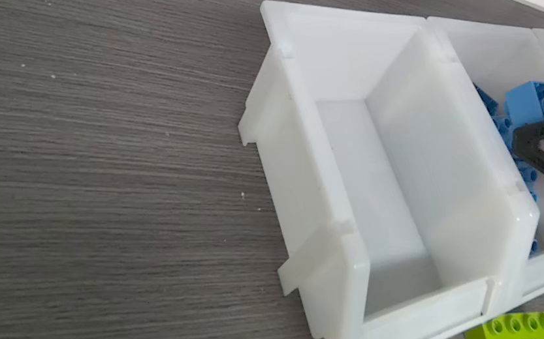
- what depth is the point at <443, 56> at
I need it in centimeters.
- 26.5cm
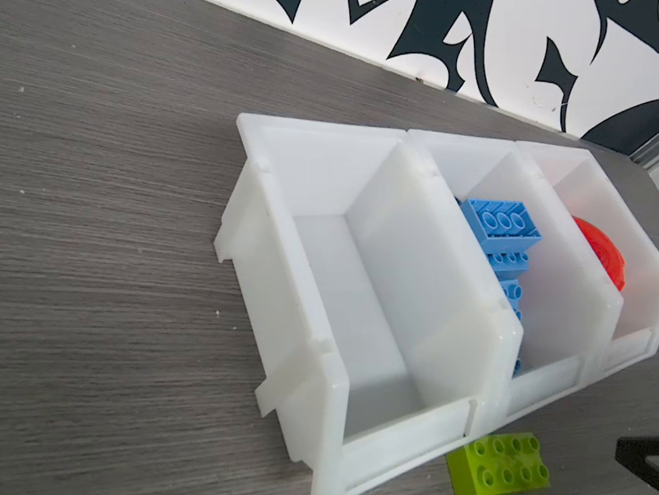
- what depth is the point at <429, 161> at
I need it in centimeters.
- 29.5cm
